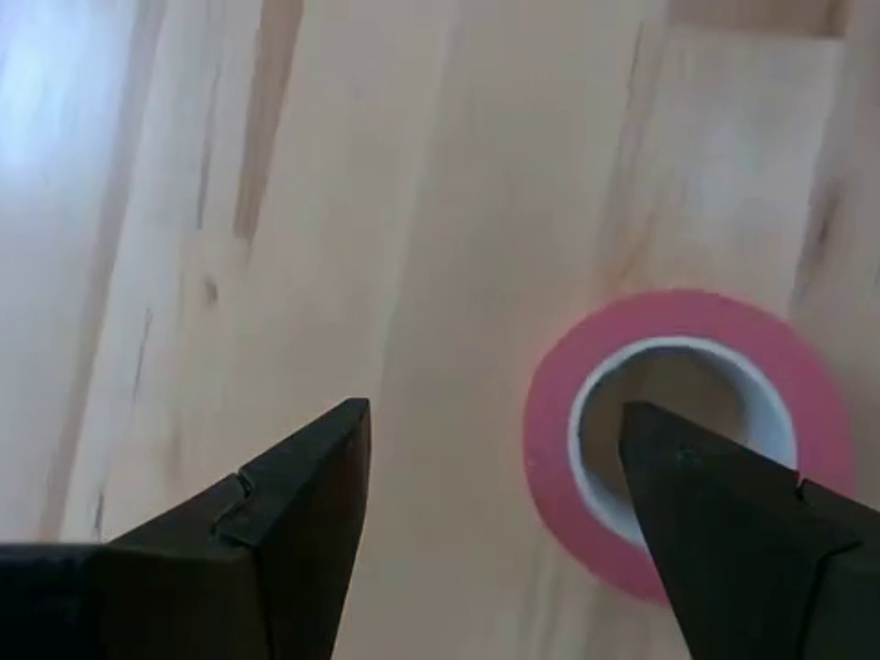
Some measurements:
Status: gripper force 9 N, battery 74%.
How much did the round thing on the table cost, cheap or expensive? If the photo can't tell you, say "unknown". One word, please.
Unknown
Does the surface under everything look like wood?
Yes, it has visible wood grain.
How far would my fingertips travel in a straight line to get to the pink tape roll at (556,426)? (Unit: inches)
Around 0.7 inches.
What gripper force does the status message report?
9 N
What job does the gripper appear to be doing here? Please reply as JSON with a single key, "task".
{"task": "reaching for or handling a roll of pink tape"}
